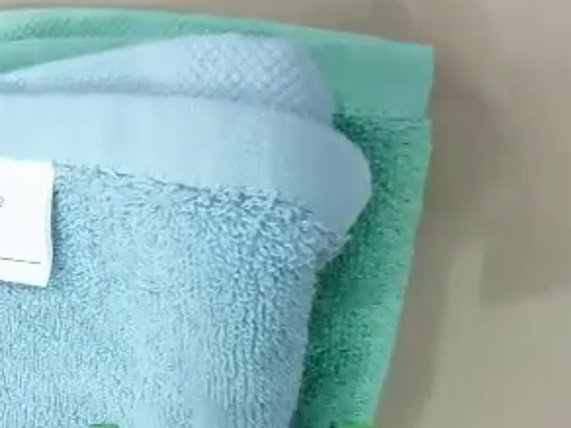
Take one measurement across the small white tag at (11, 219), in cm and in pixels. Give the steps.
Real size ≈ 3.3 cm
Edge pixels: (5, 281), (17, 160)
Size in pixels = √((17 - 5)² + (281 - 160)²) = 122 px
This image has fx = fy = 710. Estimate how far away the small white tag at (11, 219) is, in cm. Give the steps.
Depth = focal length · real size / size in pixels = 710 · 3.3 / 122 = 19.2 cm
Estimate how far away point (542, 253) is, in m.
0.193
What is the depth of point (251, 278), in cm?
16.0
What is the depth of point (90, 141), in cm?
17.3
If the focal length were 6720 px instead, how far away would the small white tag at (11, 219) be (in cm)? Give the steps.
Depth = focal length · real size / size in pixels = 6720 · 3.3 / 122 = 181.8 cm
